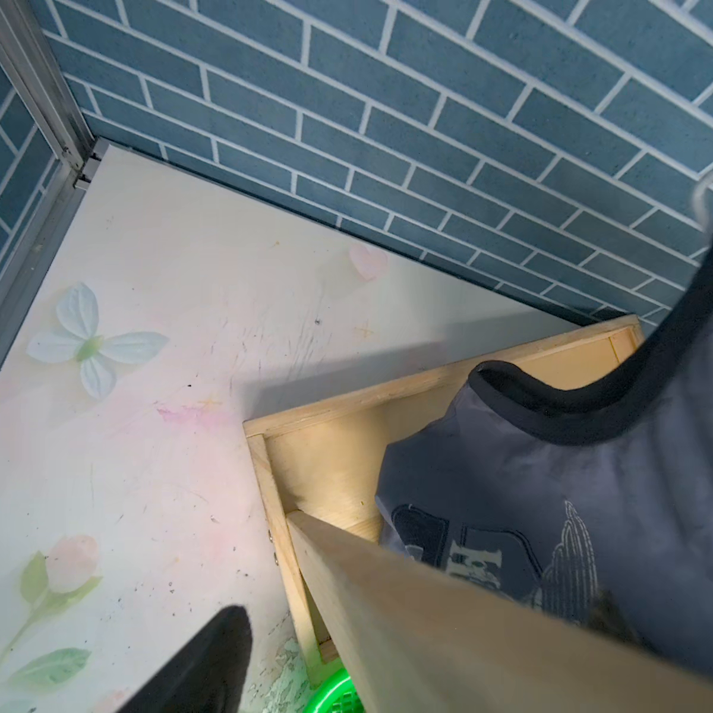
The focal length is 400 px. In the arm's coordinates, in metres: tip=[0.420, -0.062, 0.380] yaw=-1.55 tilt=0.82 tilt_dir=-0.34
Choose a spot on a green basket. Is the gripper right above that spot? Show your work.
Green basket: pixel (338, 689)
Spot straight below the gripper: (292, 530)
Error right in the image ~ 0.040 m
Error up in the image ~ -0.113 m
Image right, in the arm's axes = (cos(yaw), sin(yaw)) = (cos(-1.55), sin(-1.55)) = (0.021, -1.000)
Image up, in the arm's axes = (-sin(yaw), cos(yaw)) = (1.000, 0.021)
Move = error right * image right + error up * image up = 0.040 * (0.021, -1.000) + (-0.113) * (1.000, 0.021) = (-0.112, -0.042) m
Goal = tip + move = (0.420, -0.062) + (-0.112, -0.042) = (0.308, -0.104) m
Distance to move = sqrt((-0.112)**2 + (-0.042)**2) = 0.120 m
Lined up (within 0.02 m)? 0.120 >= 0.02, so no
